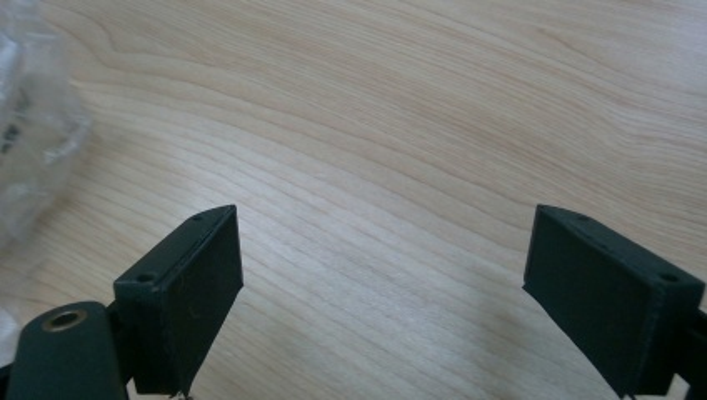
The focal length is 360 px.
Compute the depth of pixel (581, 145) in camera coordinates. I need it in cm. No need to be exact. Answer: 14
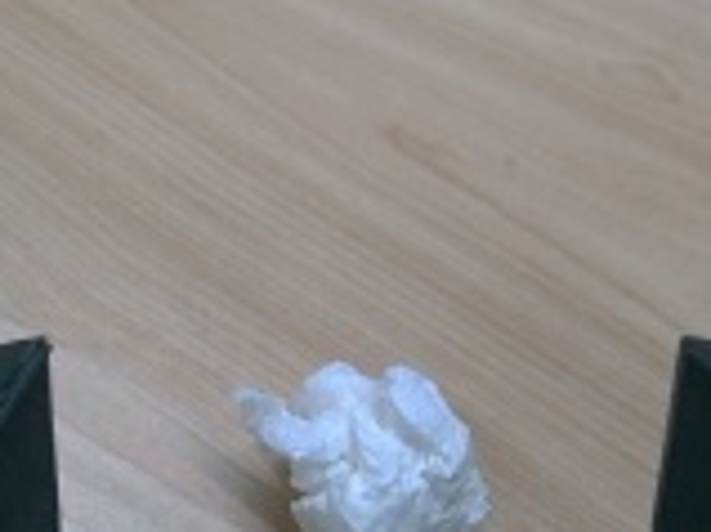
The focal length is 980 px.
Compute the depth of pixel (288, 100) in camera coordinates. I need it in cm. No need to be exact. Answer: 24
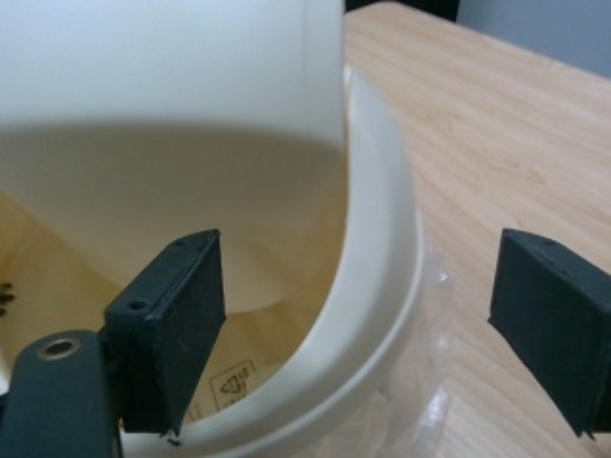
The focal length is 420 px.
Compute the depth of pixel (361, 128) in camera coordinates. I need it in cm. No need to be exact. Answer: 9
